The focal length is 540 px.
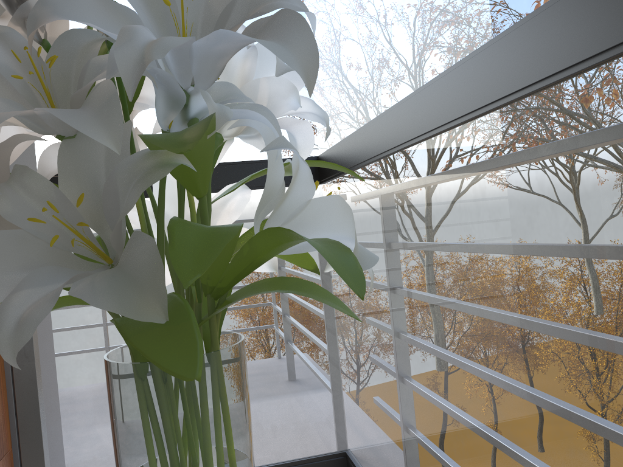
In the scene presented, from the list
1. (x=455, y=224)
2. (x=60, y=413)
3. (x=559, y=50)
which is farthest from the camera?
(x=60, y=413)

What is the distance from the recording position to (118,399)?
50 centimetres

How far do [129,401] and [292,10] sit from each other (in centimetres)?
37

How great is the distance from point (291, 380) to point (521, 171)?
16.7 ft

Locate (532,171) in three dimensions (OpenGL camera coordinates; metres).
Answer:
(1.04, 0.27, -2.54)

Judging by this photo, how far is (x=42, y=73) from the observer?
457 mm

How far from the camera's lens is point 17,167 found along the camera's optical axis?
0.46m

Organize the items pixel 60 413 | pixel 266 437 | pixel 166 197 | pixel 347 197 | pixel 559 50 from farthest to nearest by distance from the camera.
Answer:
pixel 266 437
pixel 60 413
pixel 347 197
pixel 166 197
pixel 559 50

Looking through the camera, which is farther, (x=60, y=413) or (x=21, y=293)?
(x=60, y=413)

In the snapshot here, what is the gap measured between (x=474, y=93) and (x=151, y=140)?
58 cm

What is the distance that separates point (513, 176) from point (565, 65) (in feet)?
7.17

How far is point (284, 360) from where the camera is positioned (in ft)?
25.1

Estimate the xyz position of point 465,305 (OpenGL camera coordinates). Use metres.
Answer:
(1.33, -0.67, -4.66)

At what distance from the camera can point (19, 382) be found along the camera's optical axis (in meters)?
1.30

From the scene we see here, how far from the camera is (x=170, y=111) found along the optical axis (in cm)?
48

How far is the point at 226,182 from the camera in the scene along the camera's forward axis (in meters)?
1.71

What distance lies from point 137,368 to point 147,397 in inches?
1.1

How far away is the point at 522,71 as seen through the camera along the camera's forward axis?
26.6 inches

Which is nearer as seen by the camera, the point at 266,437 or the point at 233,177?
the point at 233,177

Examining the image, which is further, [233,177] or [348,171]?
[233,177]

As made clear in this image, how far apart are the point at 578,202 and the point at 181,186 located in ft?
102

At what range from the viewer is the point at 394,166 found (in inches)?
676

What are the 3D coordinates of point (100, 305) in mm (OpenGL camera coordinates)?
(-149, -55, -381)
